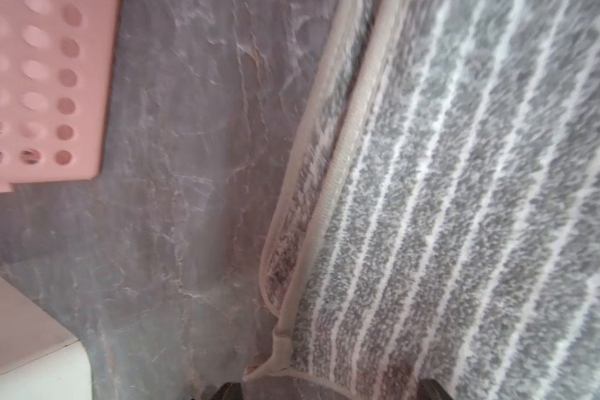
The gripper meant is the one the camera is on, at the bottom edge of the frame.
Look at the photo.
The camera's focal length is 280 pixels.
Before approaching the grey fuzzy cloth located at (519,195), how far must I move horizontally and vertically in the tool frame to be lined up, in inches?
right 2.7 inches, then up 2.1 inches
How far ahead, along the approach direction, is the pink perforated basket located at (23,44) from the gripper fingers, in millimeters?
98 millimeters
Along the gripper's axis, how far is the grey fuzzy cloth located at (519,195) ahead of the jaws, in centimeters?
3.5 centimeters
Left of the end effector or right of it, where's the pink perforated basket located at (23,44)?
left
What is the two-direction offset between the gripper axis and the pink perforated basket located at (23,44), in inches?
left 5.9 inches, then up 4.1 inches
